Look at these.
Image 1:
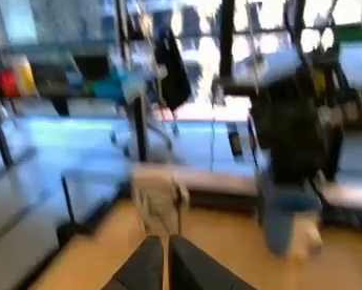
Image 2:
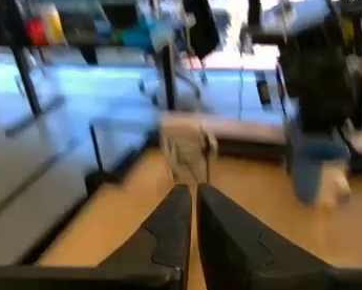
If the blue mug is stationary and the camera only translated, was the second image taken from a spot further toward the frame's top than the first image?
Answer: no
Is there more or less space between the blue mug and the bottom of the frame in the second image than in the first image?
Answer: more
